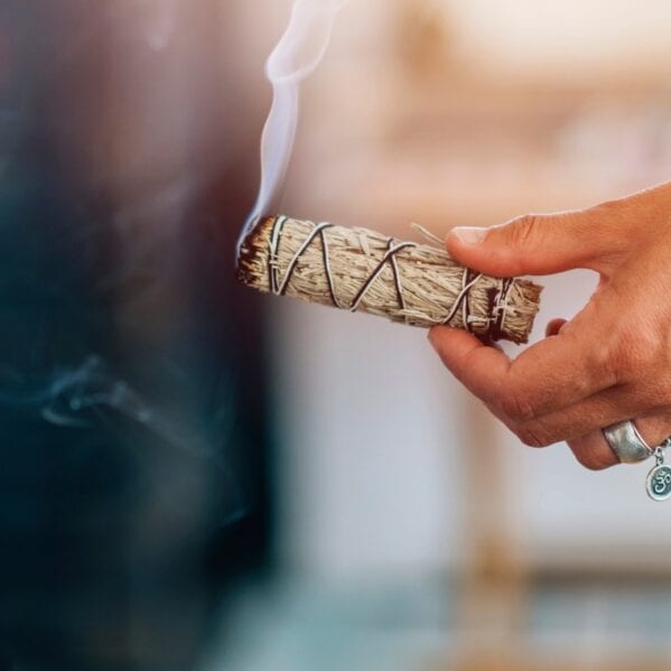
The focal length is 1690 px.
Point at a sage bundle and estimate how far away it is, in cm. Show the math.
Location: (383, 278)
Edge pixels: (241, 245), (537, 313)
Apparent span = √((537 − 241)² + (313 − 245)²) = 304 px
True span ≈ 10.3 cm
Distance = focal length × true span ÷ apparent span = 1690 × 10.3 ÷ 304 = 57.3 cm
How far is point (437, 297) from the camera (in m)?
0.575
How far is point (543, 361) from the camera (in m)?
0.559
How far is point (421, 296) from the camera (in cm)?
57.4
